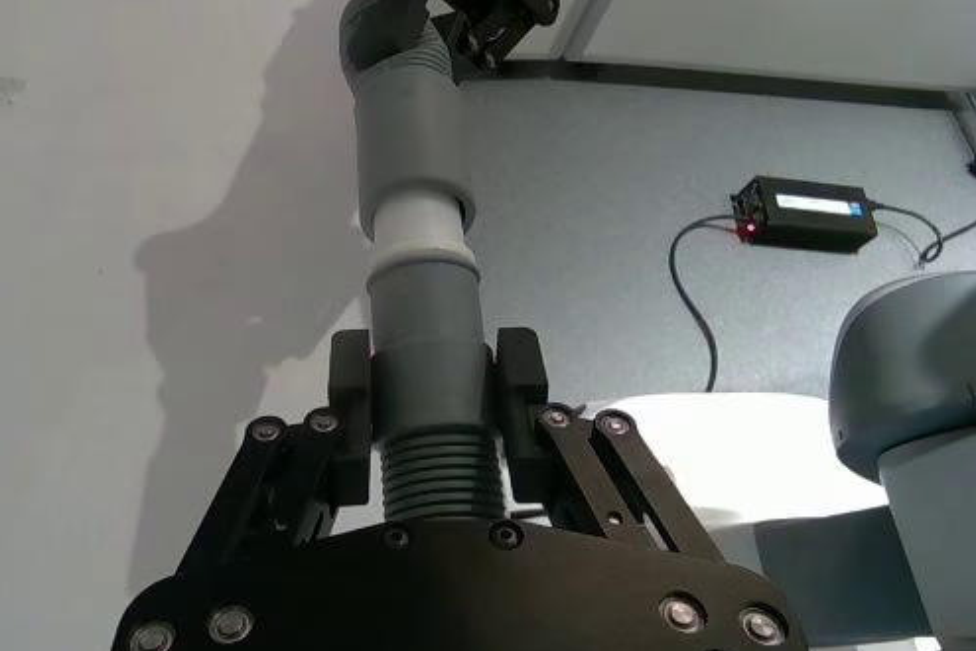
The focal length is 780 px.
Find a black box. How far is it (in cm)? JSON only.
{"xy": [805, 216], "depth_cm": 153.3}
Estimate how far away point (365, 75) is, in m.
0.229
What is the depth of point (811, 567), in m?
0.686
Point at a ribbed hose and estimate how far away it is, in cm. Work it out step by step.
Location: (436, 474)
Endpoints: (383, 476), (499, 474)
Size in the image = sqrt((499 - 383)^2 + (476 - 474)^2) = 116 px
Actual size ≈ 2.5 cm
Distance = focal length * actual size / size in the image = 780 * 2.5 / 116 = 16.8 cm
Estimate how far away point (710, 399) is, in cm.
97.9
